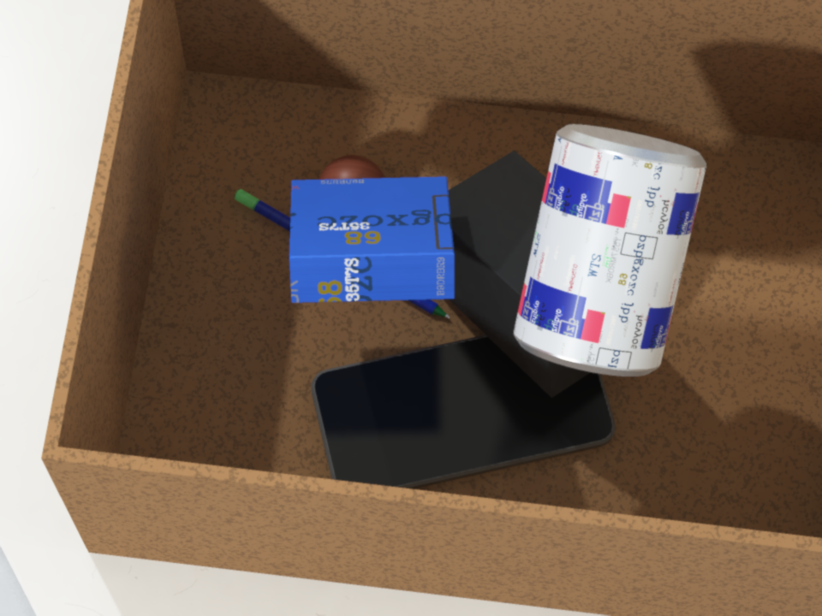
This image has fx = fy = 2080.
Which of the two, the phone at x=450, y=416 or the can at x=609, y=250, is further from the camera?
The phone
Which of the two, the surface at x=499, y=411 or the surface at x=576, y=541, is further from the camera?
The surface at x=499, y=411
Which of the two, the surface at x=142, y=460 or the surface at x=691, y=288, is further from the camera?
The surface at x=691, y=288
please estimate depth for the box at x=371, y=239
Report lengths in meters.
1.039 m
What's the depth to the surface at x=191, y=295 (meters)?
1.169 m
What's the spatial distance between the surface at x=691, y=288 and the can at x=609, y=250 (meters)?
0.206 m
